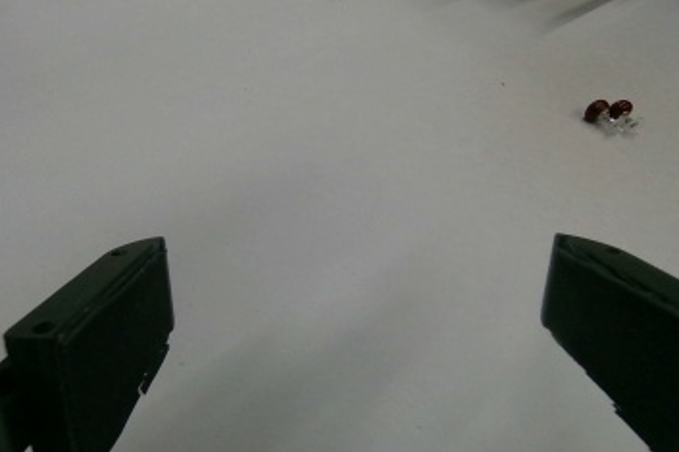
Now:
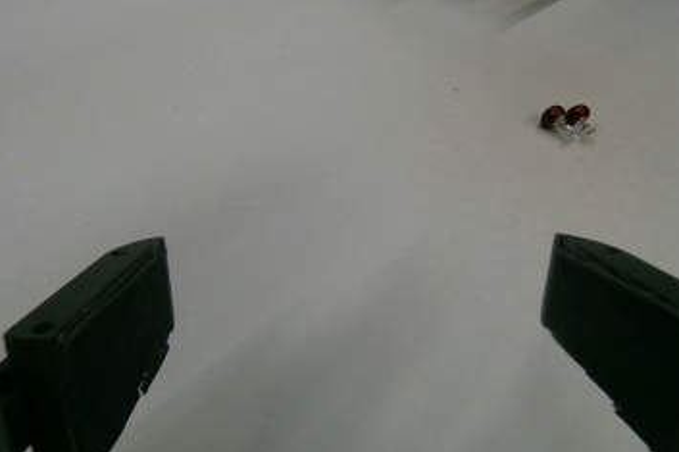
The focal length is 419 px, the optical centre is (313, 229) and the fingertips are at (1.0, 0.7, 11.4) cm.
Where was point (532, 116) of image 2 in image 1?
[577, 110]
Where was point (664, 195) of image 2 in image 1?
out of view
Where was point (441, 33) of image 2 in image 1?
[488, 32]
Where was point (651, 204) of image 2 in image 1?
out of view
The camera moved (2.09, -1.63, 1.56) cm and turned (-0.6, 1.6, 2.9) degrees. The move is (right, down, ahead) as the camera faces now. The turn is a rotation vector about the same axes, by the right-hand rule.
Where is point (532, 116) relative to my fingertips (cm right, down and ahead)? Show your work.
In image 1: (577, 110)
Lens distortion: small
Without the rotation = (577, 110) rotated by (0.6, -1.6, -2.9) degrees = (555, 95)
Parallax in x = 555 − 532 = 23 px
Pixels from centre = 555 − 313 = 242 px
Depth = (focal length × move right − pixels from centre × move ahead) ÷ parallax = (419 × 2.09 − 242 × 1.56) ÷ 23 = (875.71 − 377.52) ÷ 23 = 498.19 ÷ 23 = 21.7 cm
Right of the camera = (x − centre x) × depth ÷ focal length = (532 − 313) × 21.7 ÷ 419 = 11.3 cm
Down from the camera = (y − centre y) × depth ÷ focal length = (116 − 229) × 21.7 ÷ 419 = -5.9 cm
Offset = (right, down, depth) − fingertips = (11.3, -5.9, 21.7) − (1.0, 0.7, 11.4) = (10.3, -6.6, 10.3) cm
Between the fingers? no
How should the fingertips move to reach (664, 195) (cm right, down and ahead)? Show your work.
In image 1: out of view, so can't triangulate
Estimated depth ≈ 18.2 cm
Right of the camera ≈ 15.4 cm
Down from the camera ≈ -1.5 cm
Offset = (right, down, depth) − fingertips = (15.4, -1.5, 18.2) − (1.0, 0.7, 11.4) = (14.4, -2.2, 6.8) cm
Between the fingers? no
